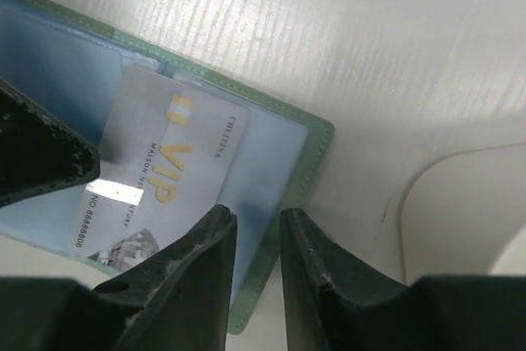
Would you say the silvery VIP credit card at (171, 134) is less than 130 millimetres from the gripper's fingertips? True or false?

True

How far must the end effector move forward until its tips are level with the card holder at (63, 57)? No need to be exact.

51 millimetres

Does the card holder at (63, 57) appear on the right-hand side relative to the gripper? True or false?

False

